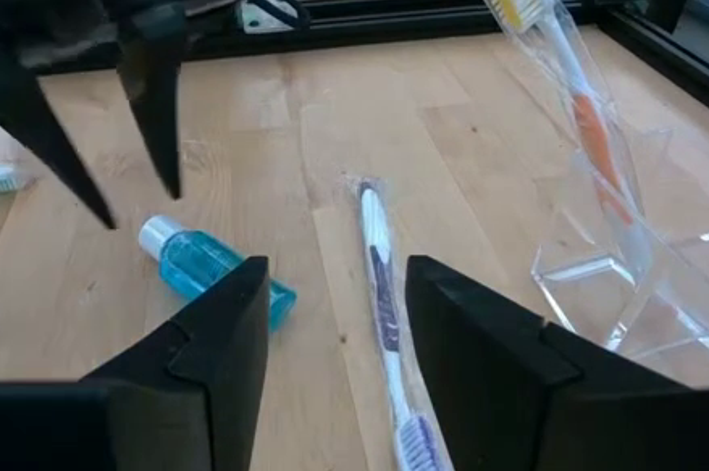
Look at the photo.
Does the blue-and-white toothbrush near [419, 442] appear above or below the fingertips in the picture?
below
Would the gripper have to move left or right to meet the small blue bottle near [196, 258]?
left
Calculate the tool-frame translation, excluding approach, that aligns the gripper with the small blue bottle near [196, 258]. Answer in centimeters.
left: 5.6 and down: 7.0
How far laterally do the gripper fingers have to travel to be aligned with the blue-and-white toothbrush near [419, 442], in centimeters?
right: 3.8
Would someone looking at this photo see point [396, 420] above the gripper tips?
no
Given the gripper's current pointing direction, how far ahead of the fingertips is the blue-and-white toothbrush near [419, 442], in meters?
0.051
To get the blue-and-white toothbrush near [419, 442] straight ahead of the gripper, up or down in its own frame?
down
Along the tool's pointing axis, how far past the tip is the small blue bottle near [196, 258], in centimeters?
13.6
